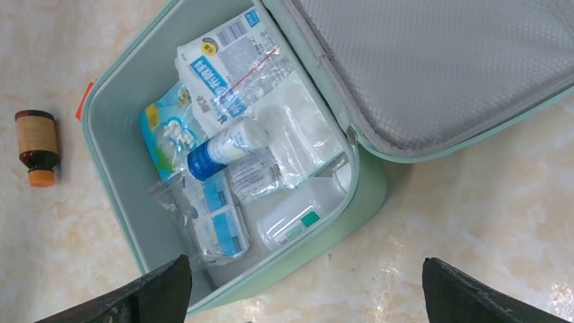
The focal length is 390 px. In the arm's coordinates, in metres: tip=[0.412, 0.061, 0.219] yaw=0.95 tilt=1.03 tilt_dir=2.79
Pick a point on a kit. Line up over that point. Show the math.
Kit: at (116, 174)
Where the gripper would land: (404, 260)
Offset right in the image ≈ -0.268 m
Offset up in the image ≈ 0.081 m
Image right, in the arm's axes = (cos(yaw), sin(yaw)) = (cos(0.95), sin(0.95)) = (0.582, 0.813)
Image up, in the arm's axes = (-sin(yaw), cos(yaw)) = (-0.813, 0.582)
Move = offset right × image right + offset up × image up = -0.268 × (0.582, 0.813) + 0.081 × (-0.813, 0.582) = (-0.222, -0.171) m
New position = tip + move = (0.412, 0.061) + (-0.222, -0.171) = (0.190, -0.110) m
Length of the move = √((-0.222)² + (-0.171)²) = 0.280 m
Lined up before the move (within 0.02 m)? 0.280 ≥ 0.02, so no
